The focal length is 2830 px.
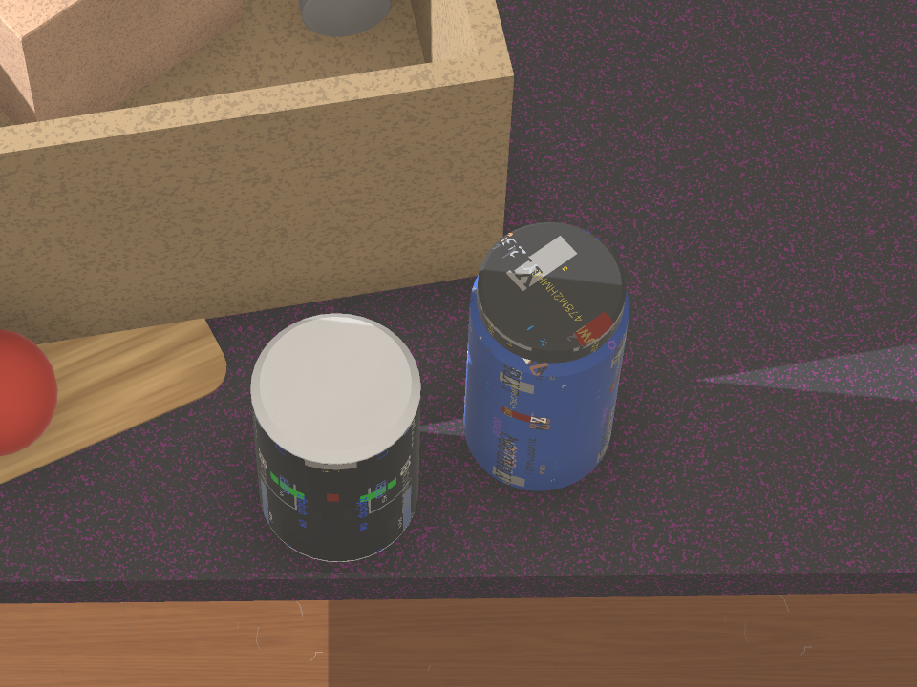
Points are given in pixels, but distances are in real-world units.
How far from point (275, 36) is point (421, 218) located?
0.172 m

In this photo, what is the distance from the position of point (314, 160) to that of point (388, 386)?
112mm

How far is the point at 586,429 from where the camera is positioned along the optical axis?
1.277 m

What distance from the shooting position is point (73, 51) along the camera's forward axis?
1.356m

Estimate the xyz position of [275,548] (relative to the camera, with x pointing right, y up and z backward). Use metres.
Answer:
(-0.085, -0.095, -1.308)

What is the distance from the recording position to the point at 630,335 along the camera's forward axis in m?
1.367

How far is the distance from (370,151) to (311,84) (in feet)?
0.165

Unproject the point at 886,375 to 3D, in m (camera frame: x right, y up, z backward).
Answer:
(0.206, -0.015, -1.359)

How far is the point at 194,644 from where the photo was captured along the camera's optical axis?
227.9 cm

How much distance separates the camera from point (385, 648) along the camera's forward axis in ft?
7.484

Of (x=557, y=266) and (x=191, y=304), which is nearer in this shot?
(x=557, y=266)

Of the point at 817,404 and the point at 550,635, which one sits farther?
the point at 550,635

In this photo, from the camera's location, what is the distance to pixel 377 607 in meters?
2.298

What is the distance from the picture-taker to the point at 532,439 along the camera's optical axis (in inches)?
50.11

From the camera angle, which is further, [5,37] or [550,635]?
[550,635]

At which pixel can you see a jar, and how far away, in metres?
(544, 356), 1.210 metres

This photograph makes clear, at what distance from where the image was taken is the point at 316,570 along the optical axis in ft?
4.275

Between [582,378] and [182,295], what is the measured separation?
220 millimetres
